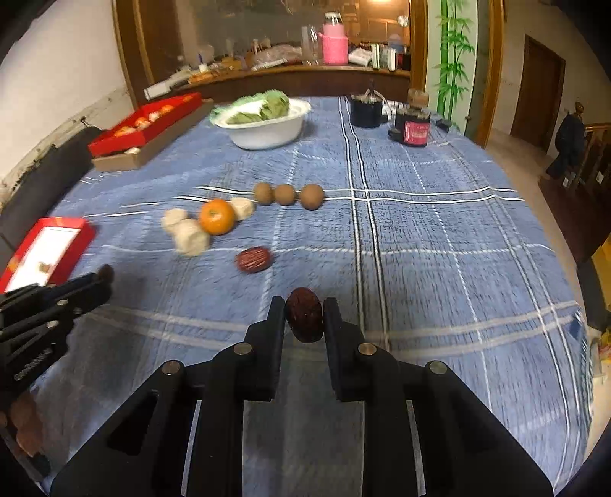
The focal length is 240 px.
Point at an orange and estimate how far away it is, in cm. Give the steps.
Pixel: (217, 216)
Edge pixels: (201, 226), (233, 208)
Size in the image = √((233 − 201)² + (226 − 208)²) = 37 px
Real size ≈ 3.3 cm
Depth = focal length × real size ÷ size in the image = 240 × 3.3 ÷ 37 = 21.4 cm
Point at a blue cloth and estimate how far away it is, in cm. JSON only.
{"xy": [429, 252], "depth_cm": 17.7}
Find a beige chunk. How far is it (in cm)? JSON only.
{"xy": [191, 240], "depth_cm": 18.7}
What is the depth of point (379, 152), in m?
0.301
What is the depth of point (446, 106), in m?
0.624
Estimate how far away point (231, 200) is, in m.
0.222
